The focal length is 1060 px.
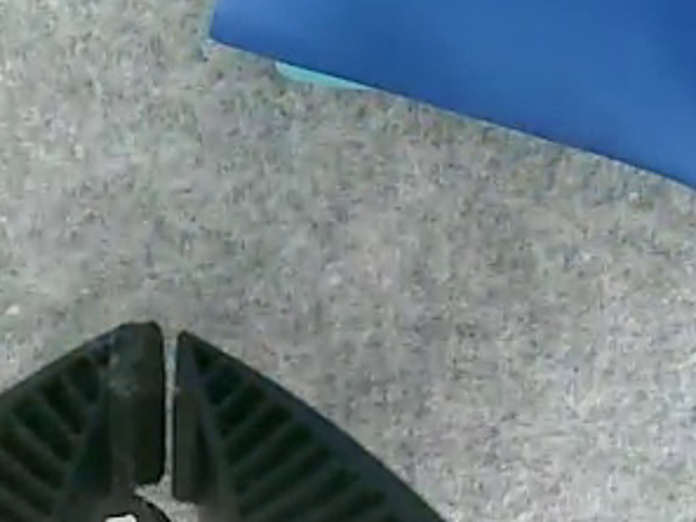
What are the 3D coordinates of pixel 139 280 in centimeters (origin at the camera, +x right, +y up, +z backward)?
(-4.5, -0.5, -23.0)

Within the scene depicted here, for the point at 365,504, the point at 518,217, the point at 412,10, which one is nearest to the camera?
the point at 365,504

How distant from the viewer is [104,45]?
21.0 centimetres

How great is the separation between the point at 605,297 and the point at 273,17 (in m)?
0.104

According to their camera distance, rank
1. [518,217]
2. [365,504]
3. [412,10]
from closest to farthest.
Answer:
[365,504] < [412,10] < [518,217]

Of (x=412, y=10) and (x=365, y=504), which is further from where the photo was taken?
(x=412, y=10)

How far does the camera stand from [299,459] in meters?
0.109

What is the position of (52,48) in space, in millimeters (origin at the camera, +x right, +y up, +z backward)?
(-60, 43, -209)

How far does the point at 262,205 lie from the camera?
8.96 inches

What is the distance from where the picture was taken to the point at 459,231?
9.29 inches

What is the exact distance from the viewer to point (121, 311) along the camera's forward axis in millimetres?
232

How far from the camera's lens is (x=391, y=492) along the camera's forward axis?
0.341 feet

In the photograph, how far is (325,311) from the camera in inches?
9.41

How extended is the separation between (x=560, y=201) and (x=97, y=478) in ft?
0.478

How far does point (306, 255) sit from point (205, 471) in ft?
0.398

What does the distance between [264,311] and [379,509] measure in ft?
0.451

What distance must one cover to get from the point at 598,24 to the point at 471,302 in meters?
0.074

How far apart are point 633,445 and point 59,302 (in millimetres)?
136

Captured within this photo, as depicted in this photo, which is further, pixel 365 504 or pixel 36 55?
pixel 36 55

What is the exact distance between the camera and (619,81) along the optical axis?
195 mm

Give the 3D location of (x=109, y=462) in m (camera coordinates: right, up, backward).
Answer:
(-0.027, -0.023, -0.120)

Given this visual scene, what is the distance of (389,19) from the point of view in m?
0.187
